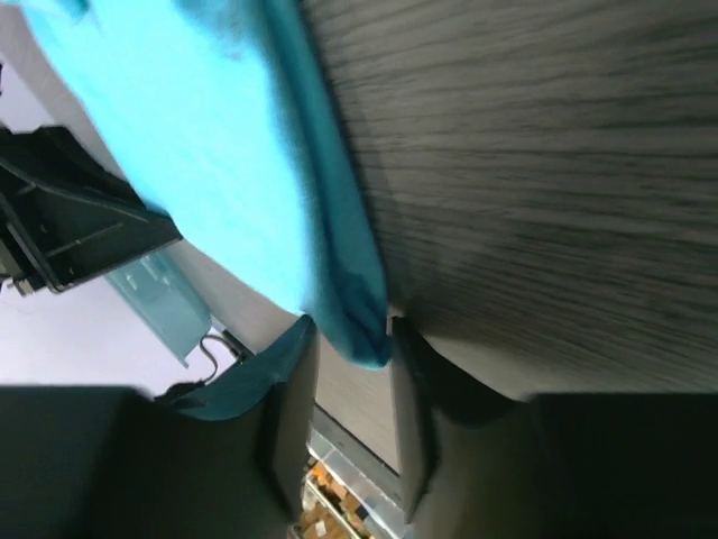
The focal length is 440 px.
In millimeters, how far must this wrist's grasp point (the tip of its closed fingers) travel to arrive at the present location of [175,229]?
164

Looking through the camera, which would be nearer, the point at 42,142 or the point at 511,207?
the point at 511,207

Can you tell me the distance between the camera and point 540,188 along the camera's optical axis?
0.07 metres

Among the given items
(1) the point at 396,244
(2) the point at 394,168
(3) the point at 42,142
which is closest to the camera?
(2) the point at 394,168

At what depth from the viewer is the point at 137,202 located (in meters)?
0.27

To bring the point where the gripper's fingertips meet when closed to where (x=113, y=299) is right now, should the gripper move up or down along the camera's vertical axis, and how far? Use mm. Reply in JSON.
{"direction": "down", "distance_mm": 36}

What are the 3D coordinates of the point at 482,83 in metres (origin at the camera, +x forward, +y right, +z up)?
(0.070, 0.019, 0.030)

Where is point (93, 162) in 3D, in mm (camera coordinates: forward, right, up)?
(292, -179, 72)

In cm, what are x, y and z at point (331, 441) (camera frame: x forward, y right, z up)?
(54.7, -3.6, -21.6)

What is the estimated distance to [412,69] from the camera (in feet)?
0.26

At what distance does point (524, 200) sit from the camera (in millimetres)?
79

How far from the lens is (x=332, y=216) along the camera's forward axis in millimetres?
114

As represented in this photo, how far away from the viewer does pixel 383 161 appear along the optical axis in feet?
0.34

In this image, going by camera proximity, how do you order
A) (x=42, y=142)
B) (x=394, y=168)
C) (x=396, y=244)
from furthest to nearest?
(x=42, y=142)
(x=396, y=244)
(x=394, y=168)

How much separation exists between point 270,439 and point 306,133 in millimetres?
67

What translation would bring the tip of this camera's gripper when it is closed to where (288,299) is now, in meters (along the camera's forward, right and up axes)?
(0.009, -0.023, 0.007)

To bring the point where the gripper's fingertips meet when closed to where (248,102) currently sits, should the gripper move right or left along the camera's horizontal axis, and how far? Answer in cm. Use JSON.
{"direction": "left", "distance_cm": 2.3}

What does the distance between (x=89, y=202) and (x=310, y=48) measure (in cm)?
22.0

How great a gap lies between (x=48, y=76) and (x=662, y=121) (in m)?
0.51

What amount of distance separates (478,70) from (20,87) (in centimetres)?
76.4

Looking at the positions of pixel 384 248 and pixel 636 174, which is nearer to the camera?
pixel 636 174

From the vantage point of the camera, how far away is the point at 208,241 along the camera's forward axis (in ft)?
0.69

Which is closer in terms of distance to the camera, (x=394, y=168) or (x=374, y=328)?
(x=394, y=168)

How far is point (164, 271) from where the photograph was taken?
64.4 centimetres

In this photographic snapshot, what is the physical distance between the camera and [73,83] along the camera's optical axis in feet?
0.71

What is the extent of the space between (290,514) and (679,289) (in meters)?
0.08
